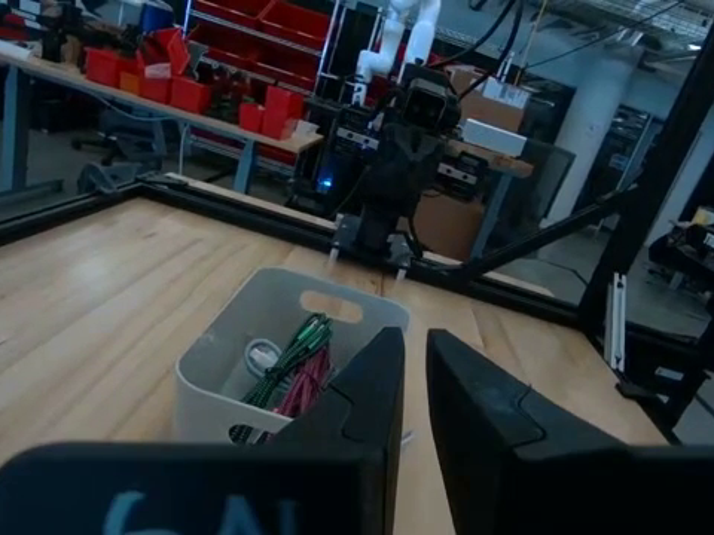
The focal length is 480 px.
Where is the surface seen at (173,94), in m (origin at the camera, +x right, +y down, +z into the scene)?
(-0.789, -0.747, 2.107)

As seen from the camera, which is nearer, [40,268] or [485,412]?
[485,412]

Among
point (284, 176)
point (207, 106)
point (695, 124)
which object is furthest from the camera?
point (284, 176)

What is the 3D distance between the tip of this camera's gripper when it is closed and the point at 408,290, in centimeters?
60.2

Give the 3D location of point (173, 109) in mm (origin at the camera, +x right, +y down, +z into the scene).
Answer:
(-783, -677, 2090)

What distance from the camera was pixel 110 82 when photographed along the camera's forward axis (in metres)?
2.150

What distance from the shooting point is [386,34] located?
7.004ft

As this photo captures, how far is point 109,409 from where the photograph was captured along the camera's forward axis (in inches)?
12.94

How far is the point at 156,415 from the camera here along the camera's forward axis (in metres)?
0.336

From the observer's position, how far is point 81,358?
0.369 m

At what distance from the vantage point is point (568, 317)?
0.756 meters

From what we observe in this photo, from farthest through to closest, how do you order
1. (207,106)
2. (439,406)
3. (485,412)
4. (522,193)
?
(522,193)
(207,106)
(439,406)
(485,412)

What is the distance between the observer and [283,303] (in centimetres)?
43.4

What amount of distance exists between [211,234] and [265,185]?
3609 millimetres

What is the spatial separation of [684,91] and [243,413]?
0.725m

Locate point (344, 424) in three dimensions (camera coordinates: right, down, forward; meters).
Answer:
(-0.002, 0.021, 0.064)

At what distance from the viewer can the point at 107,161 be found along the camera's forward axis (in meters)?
3.593

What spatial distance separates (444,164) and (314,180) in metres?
3.408

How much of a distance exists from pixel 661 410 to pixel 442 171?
1.289ft

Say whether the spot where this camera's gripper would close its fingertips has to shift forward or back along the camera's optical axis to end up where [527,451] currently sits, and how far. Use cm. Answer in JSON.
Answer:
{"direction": "back", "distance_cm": 5.2}

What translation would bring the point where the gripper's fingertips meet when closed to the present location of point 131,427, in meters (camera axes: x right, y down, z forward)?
(-0.163, 0.085, 0.211)

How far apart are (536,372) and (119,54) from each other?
2.415 m

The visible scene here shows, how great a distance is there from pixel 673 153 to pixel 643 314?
3935mm

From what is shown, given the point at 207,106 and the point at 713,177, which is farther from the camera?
the point at 713,177

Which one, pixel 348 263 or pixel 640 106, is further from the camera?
pixel 640 106

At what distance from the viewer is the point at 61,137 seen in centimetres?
390.7

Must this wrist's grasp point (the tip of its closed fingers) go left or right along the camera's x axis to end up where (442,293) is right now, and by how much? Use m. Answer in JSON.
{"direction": "right", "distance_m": 0.117}
